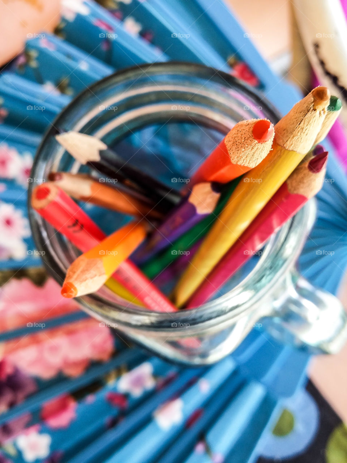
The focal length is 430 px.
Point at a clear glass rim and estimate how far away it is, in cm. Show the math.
Pixel: (218, 304)
Edges: (86, 89), (239, 316)
Size in the image = sqrt((239 - 86)^2 + (316 - 89)^2) = 274 px
Physical size ≈ 7.5 cm
Depth = focal length * physical size / size in the image = 430 * 7.5 / 274 = 11.8 cm
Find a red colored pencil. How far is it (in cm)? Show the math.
Pixel: (265, 224)
Edges: (191, 307), (326, 153)
Size in the image = sqrt((326 - 191)^2 + (307 - 153)^2) = 205 px
Physical size ≈ 5.2 cm
Depth = focal length * physical size / size in the image = 430 * 5.2 / 205 = 10.9 cm
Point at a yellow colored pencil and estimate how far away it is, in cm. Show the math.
Pixel: (257, 187)
Edges: (175, 302), (327, 89)
Size in the image = sqrt((327 - 175)^2 + (302 - 89)^2) = 262 px
Physical size ≈ 6.1 cm
Depth = focal length * physical size / size in the image = 430 * 6.1 / 262 = 10.0 cm
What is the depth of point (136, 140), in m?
0.15
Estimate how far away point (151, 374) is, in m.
0.15
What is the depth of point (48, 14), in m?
0.15
